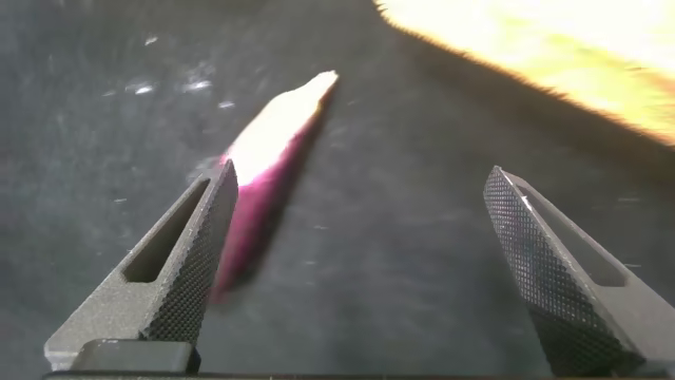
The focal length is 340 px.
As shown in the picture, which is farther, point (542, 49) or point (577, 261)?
point (542, 49)

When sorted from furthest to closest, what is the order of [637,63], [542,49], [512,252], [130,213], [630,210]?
1. [130,213]
2. [630,210]
3. [542,49]
4. [637,63]
5. [512,252]

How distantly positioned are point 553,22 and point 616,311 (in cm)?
12.5

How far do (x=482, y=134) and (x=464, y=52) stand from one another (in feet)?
0.172

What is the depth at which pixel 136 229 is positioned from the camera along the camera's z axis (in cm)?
25.6

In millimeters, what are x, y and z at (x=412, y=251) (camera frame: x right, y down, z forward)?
(51, 38, 224)

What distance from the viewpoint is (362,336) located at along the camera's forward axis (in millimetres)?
231

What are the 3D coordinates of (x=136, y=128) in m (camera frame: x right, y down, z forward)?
(-0.148, -0.049, 0.253)

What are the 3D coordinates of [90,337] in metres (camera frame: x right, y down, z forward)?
(-0.048, 0.028, 0.066)

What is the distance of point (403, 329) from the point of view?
8.93 inches

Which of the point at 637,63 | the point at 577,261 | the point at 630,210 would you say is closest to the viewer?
the point at 577,261

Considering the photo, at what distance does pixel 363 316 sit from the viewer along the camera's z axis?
0.758 ft

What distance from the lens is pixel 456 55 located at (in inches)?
8.50

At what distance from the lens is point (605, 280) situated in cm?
8.1

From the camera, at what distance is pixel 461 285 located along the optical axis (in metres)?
0.220

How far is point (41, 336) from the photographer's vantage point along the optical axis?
0.892ft

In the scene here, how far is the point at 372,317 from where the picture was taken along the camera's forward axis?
0.755 ft

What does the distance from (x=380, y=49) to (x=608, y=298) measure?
0.629 ft

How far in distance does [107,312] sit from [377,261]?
175 mm

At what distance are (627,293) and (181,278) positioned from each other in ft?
0.341

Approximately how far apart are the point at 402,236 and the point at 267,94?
0.438ft

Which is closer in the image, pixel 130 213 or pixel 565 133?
pixel 565 133

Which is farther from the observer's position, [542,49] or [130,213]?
[130,213]
